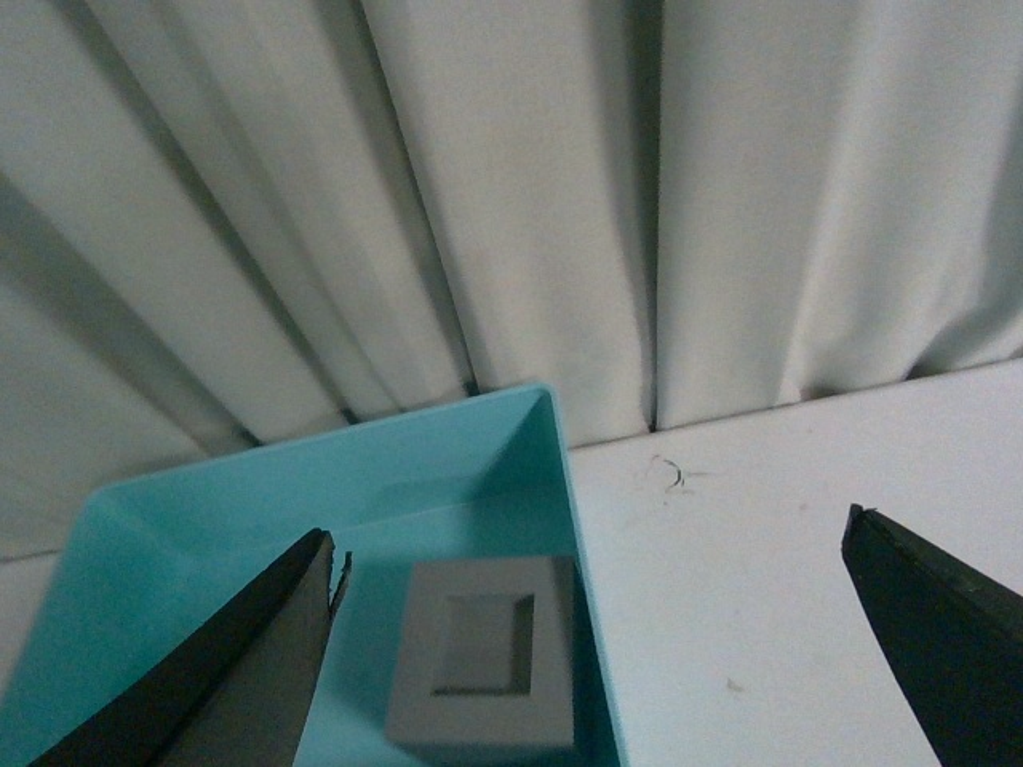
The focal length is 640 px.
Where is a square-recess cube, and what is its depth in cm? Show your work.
Position in the image: (483, 652)
Edge pixels: (396, 660), (570, 658)
Size in the image = √((570 − 396)² + (660 − 658)²) = 174 px
True size ≈ 8.5 cm
Distance = focal length × true size ÷ size in the image = 640 × 8.5 ÷ 174 = 31.3 cm
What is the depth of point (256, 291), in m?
0.326
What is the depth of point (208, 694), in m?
0.067
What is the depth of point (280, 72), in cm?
22.8
